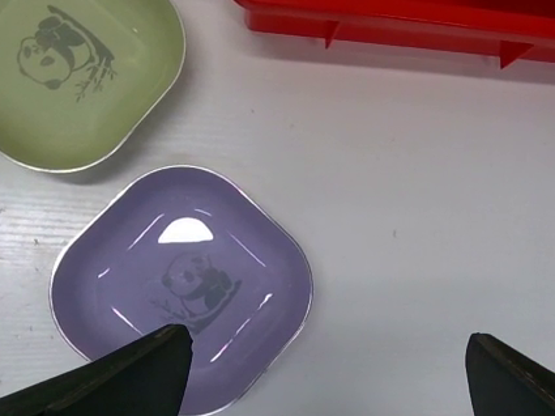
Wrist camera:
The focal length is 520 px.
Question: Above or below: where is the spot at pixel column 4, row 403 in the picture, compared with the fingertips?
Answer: Below.

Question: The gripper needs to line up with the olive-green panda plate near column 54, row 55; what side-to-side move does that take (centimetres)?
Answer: 18.9 cm to the left.

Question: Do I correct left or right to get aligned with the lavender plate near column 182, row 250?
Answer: Left.

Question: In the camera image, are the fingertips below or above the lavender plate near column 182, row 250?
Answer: Below.

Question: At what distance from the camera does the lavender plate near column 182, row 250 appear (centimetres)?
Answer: 35.6 cm.

